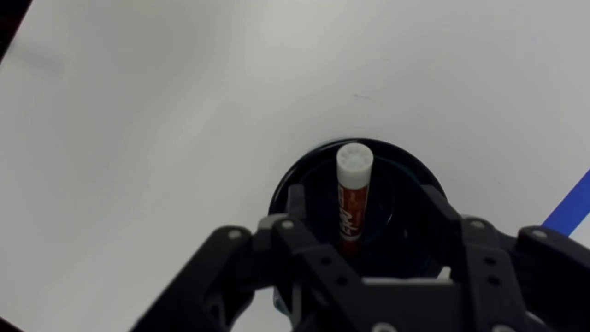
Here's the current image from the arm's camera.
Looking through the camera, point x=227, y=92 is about 27.3 centimetres away.
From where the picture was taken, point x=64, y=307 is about 30.9 centimetres away.
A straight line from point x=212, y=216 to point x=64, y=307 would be 16.5 centimetres long.
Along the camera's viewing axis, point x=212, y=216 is 29.1 centimetres out.
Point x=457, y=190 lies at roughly 28.1 centimetres from the camera.
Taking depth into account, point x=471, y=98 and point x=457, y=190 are 7.5 centimetres apart.
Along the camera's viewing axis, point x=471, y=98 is 26.9 centimetres out.
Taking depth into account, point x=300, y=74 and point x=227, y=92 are 6.0 centimetres apart.
